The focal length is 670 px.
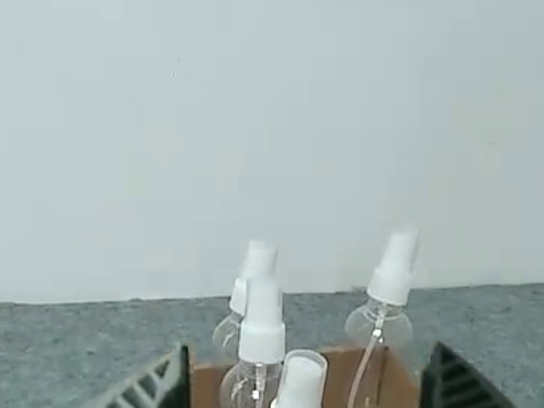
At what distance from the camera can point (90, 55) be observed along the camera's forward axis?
18.64 inches

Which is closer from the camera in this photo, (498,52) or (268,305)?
(268,305)

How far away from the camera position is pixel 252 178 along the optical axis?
21.26 inches

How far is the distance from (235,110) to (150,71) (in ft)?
0.227

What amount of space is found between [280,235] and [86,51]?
21.0cm

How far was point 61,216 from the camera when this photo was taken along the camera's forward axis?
1.735 feet

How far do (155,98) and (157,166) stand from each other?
5.5 cm

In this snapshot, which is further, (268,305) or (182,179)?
(182,179)

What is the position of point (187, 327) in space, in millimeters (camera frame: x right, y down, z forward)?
(-58, 85, 452)

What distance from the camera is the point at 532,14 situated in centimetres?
49.5

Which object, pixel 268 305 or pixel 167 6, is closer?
pixel 268 305

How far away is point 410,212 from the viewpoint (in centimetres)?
56.6

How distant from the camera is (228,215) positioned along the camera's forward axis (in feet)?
1.804

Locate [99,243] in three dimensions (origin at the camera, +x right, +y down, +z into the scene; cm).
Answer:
(-14.1, 3.2, 54.1)

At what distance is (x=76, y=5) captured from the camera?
1.494ft

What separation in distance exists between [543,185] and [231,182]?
0.261m

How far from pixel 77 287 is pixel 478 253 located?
34.6 centimetres

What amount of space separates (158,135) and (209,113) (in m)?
0.042

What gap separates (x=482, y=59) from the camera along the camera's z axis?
509 millimetres

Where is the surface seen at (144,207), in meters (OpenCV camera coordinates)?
(-0.103, 0.003, 0.537)

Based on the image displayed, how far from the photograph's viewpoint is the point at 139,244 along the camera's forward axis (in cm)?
54.7
